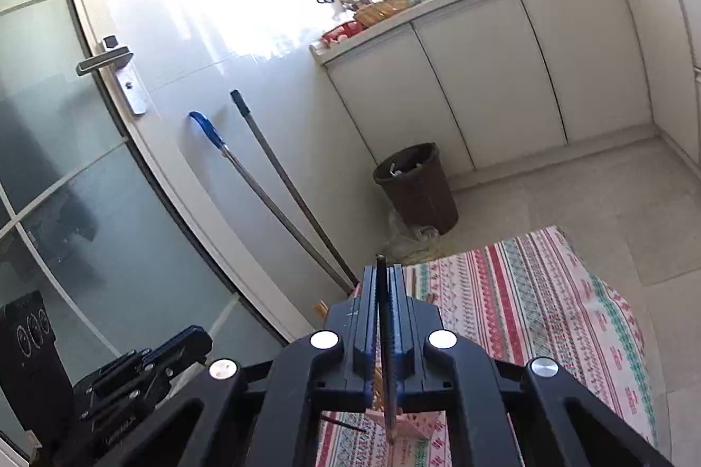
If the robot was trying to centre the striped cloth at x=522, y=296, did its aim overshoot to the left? Yes.
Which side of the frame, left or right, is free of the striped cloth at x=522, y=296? Left.
